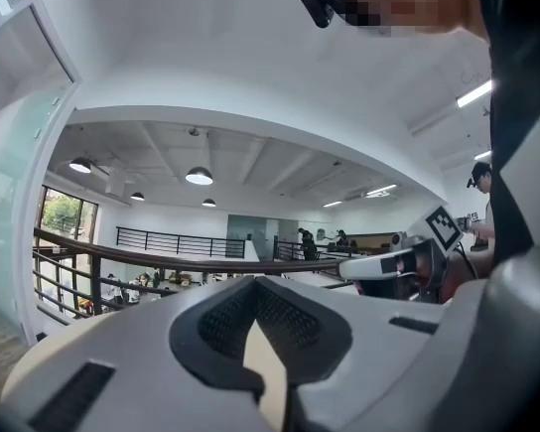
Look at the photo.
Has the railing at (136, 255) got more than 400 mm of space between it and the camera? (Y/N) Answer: Y
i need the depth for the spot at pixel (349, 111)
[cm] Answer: 168.9 cm
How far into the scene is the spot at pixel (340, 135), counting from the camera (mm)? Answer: 1482 mm
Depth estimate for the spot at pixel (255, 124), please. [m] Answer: 1.197 m
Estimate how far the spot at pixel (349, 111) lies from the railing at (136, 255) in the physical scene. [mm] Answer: 2799 mm
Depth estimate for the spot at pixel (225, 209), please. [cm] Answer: 636.3 cm
